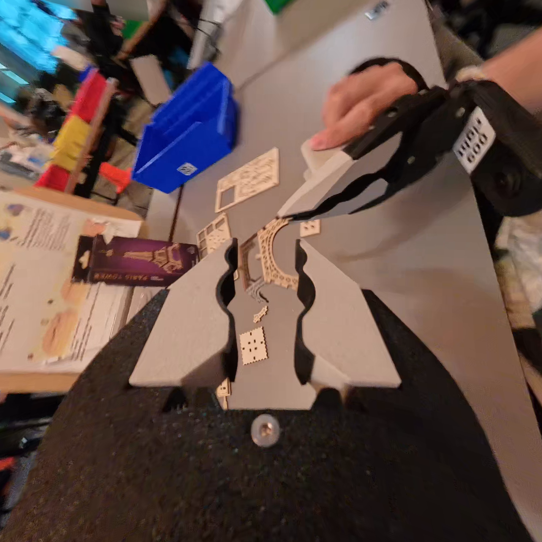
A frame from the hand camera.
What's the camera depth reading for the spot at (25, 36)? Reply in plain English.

I'd say 433.4 cm.

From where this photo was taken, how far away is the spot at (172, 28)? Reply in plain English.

That's 262.7 cm.

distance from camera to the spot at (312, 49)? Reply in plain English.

It's about 50.5 cm away.

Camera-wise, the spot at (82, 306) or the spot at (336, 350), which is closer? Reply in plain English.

The spot at (336, 350), I think.

